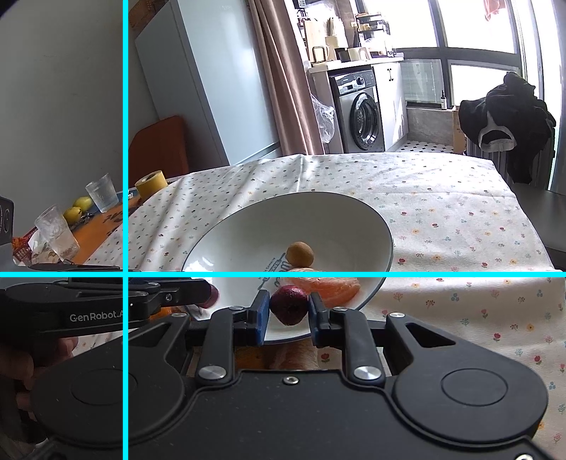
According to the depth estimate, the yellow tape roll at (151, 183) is 0.58m from the camera.
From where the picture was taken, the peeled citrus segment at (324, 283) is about 0.21m away.
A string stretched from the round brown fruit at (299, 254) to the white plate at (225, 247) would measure 0.10m.
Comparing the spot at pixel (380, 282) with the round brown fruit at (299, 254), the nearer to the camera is the spot at pixel (380, 282).
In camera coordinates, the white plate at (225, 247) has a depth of 0.30m.
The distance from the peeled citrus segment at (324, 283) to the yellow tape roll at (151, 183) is 0.54m.
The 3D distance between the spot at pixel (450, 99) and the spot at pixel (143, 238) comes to 2.81m.
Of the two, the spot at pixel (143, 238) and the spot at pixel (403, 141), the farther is the spot at pixel (403, 141).
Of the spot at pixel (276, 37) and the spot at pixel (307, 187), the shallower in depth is the spot at pixel (307, 187).
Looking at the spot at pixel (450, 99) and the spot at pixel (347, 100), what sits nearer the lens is the spot at pixel (347, 100).
